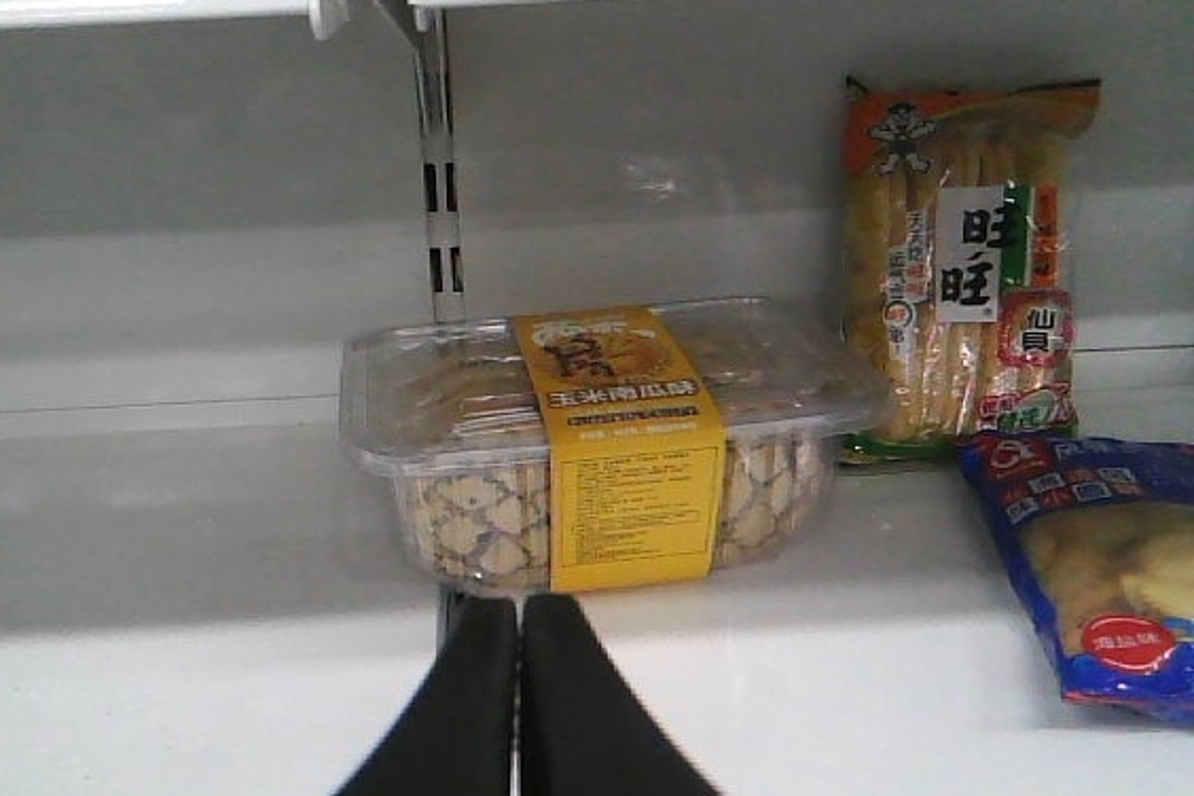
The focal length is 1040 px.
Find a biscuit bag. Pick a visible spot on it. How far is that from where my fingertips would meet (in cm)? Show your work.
Where the fingertips would meet: at (514, 669), depth ≈ 12.0 cm
Biscuit bag: at (955, 174), depth ≈ 54.7 cm
Forward = object depth − fingertip depth = 54.7 − 12.0 = 42.7 cm
Right of the fingertips ≈ 23.0 cm
Down from the fingertips ≈ -15.1 cm
Distance = √(forward² + right² + down²) = √(42.7² + 23.0² + (-15.1)²) = 50.8 cm
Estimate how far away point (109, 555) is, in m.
0.534
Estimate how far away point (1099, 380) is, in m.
0.653
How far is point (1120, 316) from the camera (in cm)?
64.8
